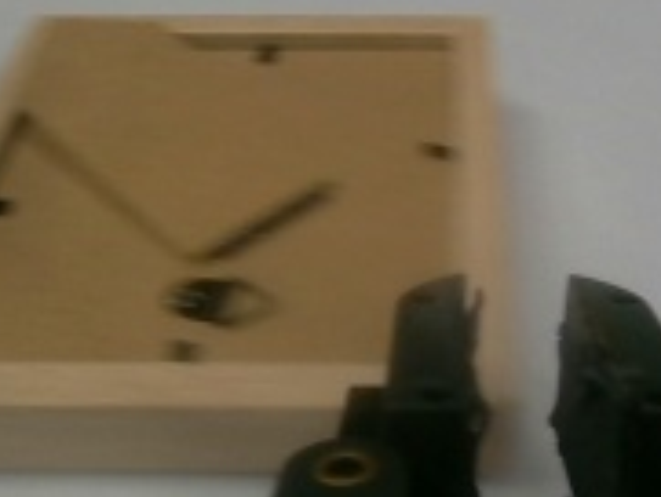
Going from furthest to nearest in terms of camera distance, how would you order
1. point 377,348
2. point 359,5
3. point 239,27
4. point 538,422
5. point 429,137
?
point 359,5
point 239,27
point 429,137
point 538,422
point 377,348

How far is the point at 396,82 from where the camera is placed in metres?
0.196

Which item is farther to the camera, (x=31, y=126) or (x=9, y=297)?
(x=31, y=126)

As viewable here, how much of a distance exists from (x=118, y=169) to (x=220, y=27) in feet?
0.176

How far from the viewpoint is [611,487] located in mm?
73

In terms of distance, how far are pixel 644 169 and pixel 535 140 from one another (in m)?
0.031

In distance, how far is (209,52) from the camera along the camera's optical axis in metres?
0.208

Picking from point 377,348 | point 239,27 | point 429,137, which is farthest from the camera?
point 239,27

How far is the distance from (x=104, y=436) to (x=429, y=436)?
0.087 m

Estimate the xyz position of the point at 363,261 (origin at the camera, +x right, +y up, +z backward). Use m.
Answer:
(0.007, -0.003, -0.158)

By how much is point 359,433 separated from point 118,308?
0.082 meters

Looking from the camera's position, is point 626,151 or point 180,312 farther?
point 626,151

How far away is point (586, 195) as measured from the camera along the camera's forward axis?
20.3 centimetres

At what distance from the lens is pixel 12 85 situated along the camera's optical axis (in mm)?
202

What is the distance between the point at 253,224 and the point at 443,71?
6.6 cm

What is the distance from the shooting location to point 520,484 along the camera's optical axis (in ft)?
0.492

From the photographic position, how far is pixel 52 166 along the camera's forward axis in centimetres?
18.4

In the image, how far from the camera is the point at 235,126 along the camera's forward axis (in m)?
0.188

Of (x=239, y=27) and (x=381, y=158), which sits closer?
(x=381, y=158)

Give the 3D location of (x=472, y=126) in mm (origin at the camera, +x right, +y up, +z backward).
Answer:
(32, 27, -179)

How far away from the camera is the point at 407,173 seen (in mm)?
174

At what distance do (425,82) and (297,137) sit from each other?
0.036 meters

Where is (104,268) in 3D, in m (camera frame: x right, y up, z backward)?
(-0.043, -0.004, -0.162)
